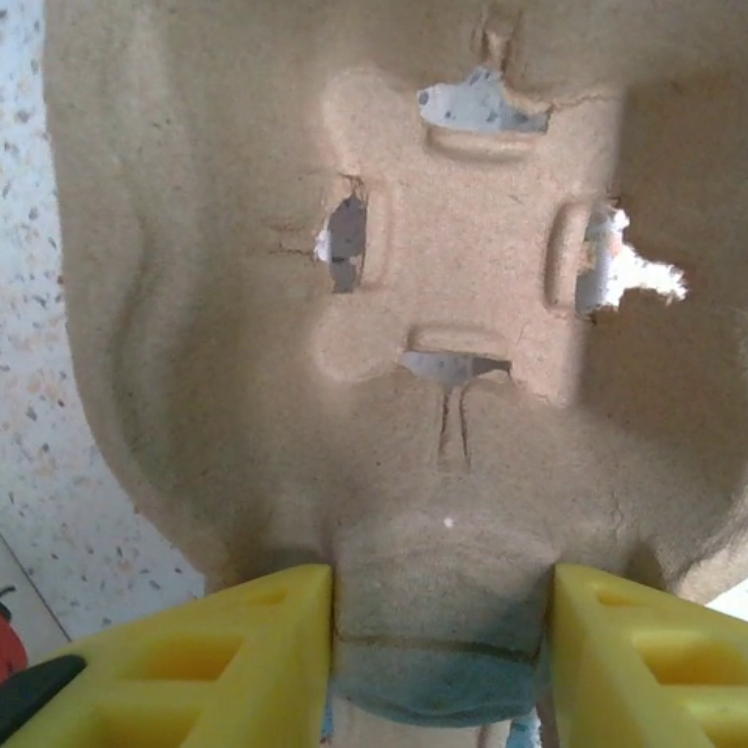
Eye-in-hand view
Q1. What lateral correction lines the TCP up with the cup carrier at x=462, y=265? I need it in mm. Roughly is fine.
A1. 4 mm to the right

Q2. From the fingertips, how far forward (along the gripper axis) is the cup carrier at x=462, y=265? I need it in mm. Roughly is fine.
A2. about 45 mm

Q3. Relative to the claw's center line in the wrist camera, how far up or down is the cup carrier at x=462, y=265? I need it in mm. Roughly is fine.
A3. 38 mm up

